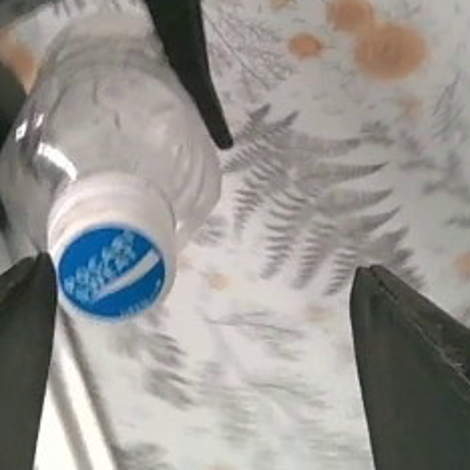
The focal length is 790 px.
How far away does the white bottle cap at (x=113, y=231) sit from the point where this was shot? Use a full sentence.
Answer:
The distance between the camera and the white bottle cap at (x=113, y=231) comes out to 175 millimetres.
I'm curious how wide the white bottle cap at (x=113, y=231) is. Use a full sentence.
Answer:
The span of the white bottle cap at (x=113, y=231) from edge to edge is 29 millimetres.
